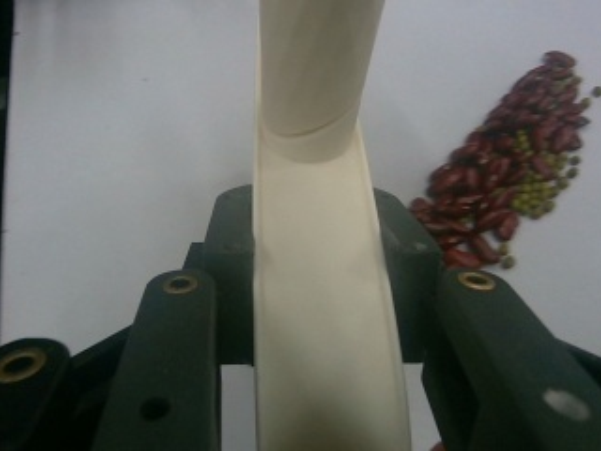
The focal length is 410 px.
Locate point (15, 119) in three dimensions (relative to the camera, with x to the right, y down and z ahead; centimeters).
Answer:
(-18.1, -6.8, 24.6)

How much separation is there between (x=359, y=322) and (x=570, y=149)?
184 mm

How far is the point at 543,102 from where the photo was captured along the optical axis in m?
0.221

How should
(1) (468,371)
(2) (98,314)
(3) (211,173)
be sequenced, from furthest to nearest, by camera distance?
(3) (211,173) > (2) (98,314) > (1) (468,371)

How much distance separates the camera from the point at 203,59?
0.266 meters

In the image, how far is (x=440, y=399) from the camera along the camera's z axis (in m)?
0.074

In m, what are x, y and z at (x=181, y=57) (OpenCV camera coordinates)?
(-0.080, -0.113, 0.269)

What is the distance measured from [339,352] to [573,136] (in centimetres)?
19.6

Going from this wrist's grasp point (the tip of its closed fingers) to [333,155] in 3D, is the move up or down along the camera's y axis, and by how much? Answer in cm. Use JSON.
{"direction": "up", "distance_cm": 2.3}

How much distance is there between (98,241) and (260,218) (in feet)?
0.455

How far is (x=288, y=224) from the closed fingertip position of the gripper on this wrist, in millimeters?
28

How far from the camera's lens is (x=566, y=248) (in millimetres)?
177

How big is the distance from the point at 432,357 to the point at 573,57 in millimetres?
242

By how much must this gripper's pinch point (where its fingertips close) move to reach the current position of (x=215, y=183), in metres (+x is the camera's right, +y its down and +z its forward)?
(-0.045, -0.028, 0.095)

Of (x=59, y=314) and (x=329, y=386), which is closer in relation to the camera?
(x=329, y=386)

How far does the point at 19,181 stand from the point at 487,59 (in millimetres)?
278

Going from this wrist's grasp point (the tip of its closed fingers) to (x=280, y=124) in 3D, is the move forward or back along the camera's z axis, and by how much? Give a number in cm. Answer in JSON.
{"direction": "back", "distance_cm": 2.1}

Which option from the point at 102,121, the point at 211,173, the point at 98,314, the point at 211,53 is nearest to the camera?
the point at 98,314

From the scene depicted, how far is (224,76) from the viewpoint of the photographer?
0.255 m

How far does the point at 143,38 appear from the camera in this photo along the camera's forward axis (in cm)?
28.5

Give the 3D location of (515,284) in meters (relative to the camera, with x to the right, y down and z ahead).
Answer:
(0.086, 0.024, 0.170)

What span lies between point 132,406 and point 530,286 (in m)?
0.165

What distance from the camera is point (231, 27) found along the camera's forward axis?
284 mm

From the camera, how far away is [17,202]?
0.210 m

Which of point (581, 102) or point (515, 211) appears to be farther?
point (581, 102)

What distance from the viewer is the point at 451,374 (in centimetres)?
7.1

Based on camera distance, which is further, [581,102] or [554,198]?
[581,102]
